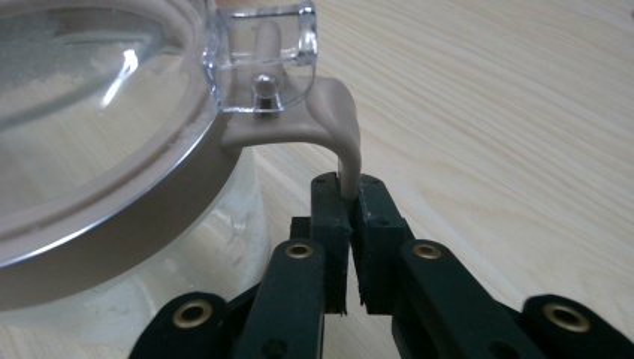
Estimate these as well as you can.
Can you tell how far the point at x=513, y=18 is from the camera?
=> Depth: 25.4 cm.
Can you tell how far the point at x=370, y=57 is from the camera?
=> Depth: 21.9 cm.
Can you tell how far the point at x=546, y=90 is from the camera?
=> Depth: 20.8 cm.
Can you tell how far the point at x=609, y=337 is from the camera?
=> Depth: 5.2 cm.
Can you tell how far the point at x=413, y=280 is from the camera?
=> Depth: 6.4 cm.
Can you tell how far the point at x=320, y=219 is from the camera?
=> Depth: 7.9 cm.
